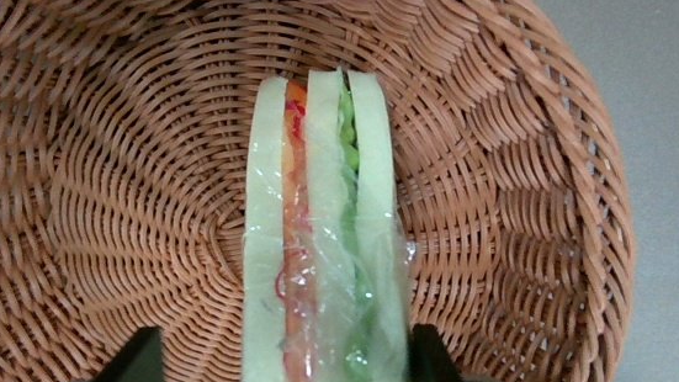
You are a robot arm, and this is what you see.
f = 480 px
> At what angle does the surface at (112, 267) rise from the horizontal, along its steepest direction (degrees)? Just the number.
1
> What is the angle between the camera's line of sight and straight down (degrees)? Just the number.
17
